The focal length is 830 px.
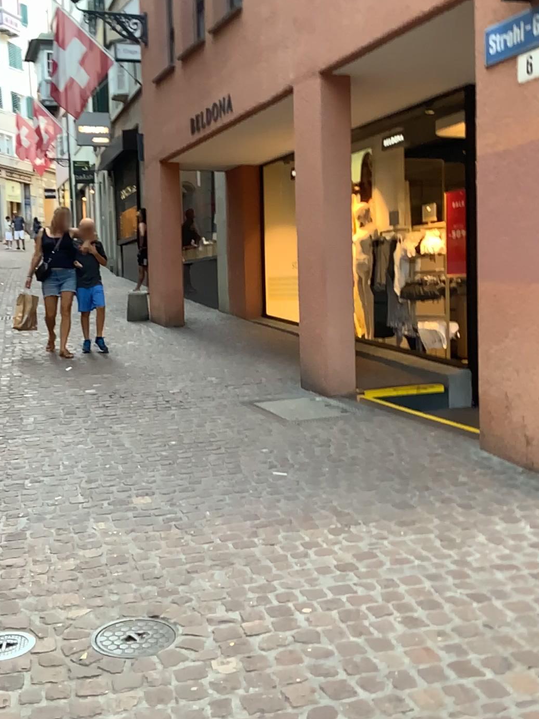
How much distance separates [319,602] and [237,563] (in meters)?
0.49

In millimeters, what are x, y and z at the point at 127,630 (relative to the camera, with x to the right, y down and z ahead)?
(-483, 920, 2844)

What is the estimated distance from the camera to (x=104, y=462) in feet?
15.9

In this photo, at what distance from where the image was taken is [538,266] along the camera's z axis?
4495 millimetres

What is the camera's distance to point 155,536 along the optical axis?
12.2 ft

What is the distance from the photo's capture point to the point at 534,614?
2901 millimetres

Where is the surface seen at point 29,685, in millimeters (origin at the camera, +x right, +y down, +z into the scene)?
(-724, 983, 2521)

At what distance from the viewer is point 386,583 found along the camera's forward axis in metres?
3.18

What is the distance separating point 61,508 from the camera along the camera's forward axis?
13.4 ft

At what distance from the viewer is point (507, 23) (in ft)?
14.2

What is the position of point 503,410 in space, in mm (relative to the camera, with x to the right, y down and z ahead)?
(1308, 287, 4721)

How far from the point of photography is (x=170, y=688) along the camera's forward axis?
97.9 inches

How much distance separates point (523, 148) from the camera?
446 centimetres
